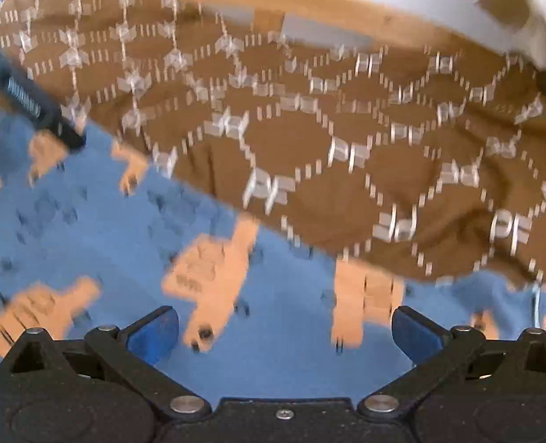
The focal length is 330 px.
the camera and the pants at (369, 154) less than 20 cm apart? (yes/no)
=> no
Please determine whether point (413, 220) is closer to the camera than point (100, 439). (yes/no)
=> no
Point (320, 203) — depth (cm)?
=> 24.5
Is point (242, 376) less than 6 cm from the camera? (yes/no)
=> no
The pants at (369, 154) to point (152, 267), how far (cm)?
=> 18.8
Range to point (265, 249) (cm)?
=> 21.8
